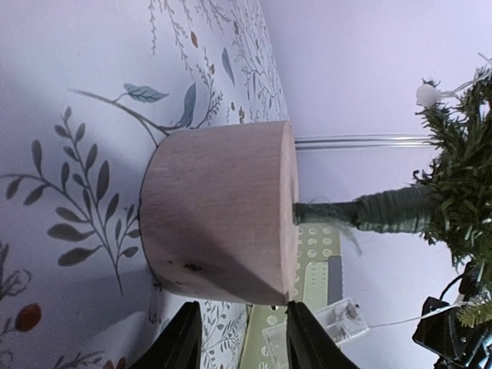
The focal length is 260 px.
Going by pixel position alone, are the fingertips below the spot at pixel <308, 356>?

no

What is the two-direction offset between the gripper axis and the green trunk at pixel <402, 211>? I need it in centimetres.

right: 5.8, up: 4.1

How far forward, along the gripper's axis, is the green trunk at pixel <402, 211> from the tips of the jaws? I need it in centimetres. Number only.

0.9

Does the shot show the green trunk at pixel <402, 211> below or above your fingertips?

above

